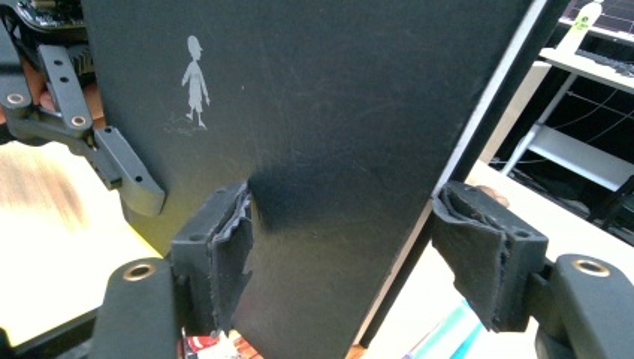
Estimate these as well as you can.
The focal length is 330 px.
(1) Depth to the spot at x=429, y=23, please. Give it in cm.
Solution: 6.8 cm.
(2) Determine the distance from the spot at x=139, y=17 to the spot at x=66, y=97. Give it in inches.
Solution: 2.2 in.
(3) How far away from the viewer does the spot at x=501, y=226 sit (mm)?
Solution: 70 mm.
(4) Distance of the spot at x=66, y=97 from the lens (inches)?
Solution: 5.6 in.
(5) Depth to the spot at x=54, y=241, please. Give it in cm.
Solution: 23.1 cm.
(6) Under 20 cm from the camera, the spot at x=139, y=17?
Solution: Yes.
